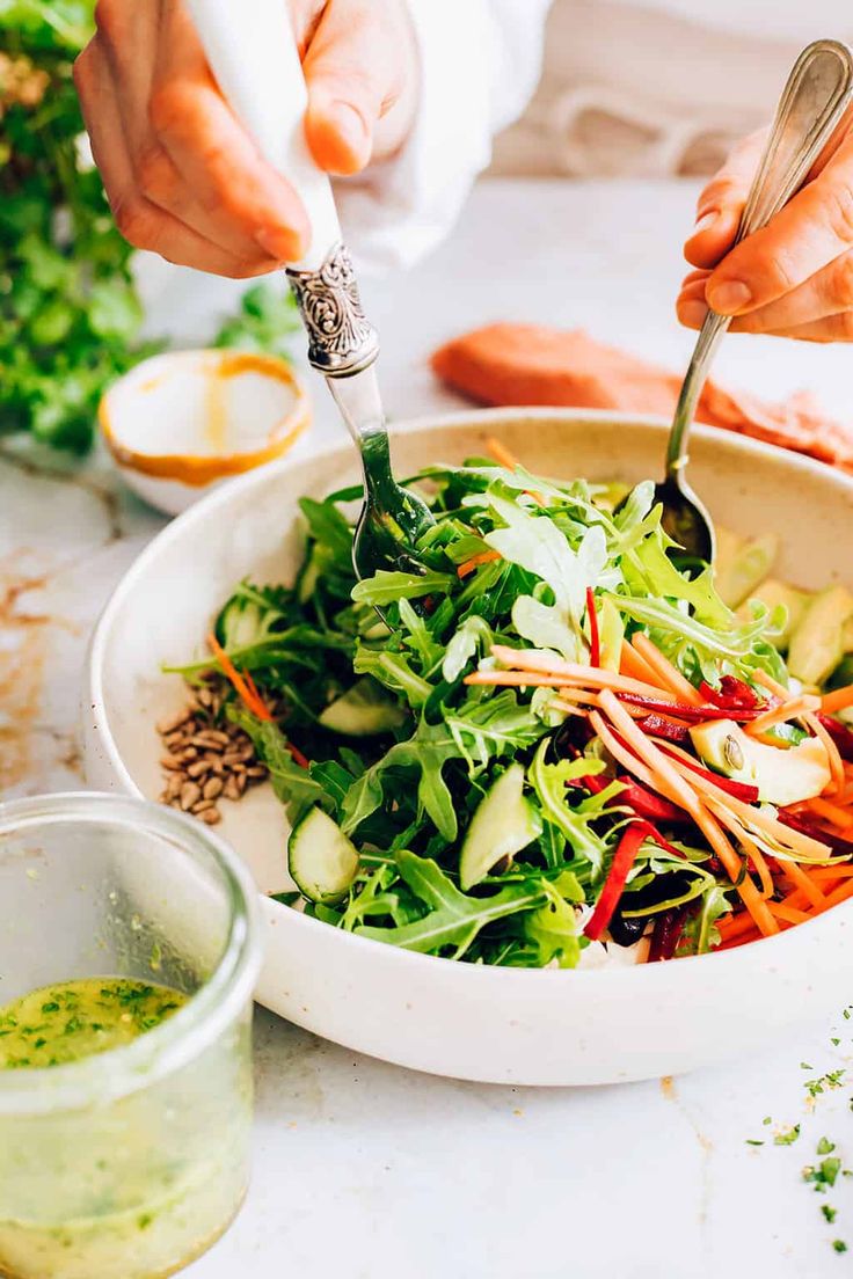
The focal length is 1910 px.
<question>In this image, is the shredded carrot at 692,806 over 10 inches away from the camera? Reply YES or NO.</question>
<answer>YES</answer>
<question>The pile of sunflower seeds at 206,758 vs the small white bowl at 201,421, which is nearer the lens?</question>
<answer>pile of sunflower seeds</answer>
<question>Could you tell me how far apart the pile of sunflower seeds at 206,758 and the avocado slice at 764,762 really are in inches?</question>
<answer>7.4</answer>
